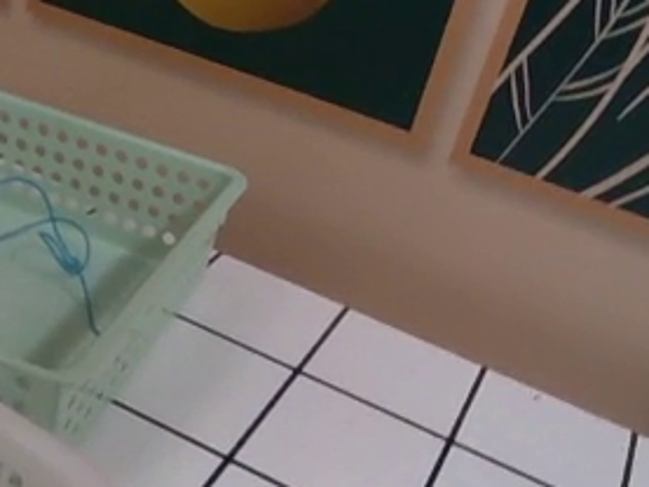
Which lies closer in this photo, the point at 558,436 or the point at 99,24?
the point at 558,436

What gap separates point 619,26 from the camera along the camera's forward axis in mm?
596

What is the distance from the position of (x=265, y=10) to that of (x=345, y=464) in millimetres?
325

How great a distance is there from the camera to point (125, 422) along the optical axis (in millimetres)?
493

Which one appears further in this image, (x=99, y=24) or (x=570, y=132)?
(x=99, y=24)

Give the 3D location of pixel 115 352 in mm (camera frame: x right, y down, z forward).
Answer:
(-104, 54, 452)

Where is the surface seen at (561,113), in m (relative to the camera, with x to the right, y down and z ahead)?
(0.144, -0.078, 0.624)

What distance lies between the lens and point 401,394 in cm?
58.5

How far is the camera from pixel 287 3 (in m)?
0.660

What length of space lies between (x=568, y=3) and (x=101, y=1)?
0.328 m

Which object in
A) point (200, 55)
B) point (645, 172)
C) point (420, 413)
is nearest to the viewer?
point (420, 413)

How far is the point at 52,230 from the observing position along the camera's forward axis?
0.630 m

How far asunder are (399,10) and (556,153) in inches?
5.34

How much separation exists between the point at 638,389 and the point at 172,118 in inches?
15.23

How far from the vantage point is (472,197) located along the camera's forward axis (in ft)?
2.173

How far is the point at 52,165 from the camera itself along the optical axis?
628 mm

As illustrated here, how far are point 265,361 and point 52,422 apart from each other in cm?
19.7

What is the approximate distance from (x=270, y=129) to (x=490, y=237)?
174 millimetres

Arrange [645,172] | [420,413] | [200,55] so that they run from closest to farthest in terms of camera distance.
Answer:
[420,413] < [645,172] < [200,55]

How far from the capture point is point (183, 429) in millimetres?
501

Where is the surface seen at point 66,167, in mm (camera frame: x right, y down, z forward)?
(-176, -53, 626)

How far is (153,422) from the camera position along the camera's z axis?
1.641ft
